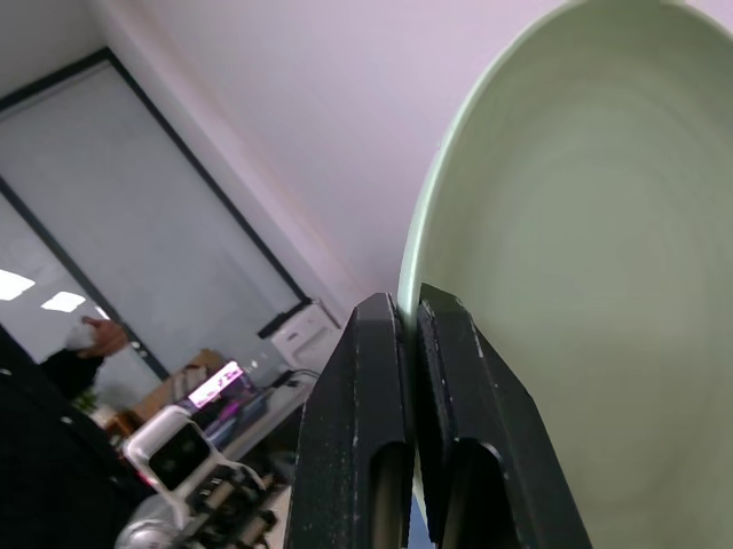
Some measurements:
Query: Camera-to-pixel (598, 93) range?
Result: 132 mm
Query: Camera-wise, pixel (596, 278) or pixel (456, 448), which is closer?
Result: pixel (456, 448)
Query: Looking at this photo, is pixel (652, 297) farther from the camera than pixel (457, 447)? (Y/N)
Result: Y
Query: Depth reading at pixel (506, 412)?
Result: 64 mm
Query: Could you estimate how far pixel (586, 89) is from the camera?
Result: 129 mm
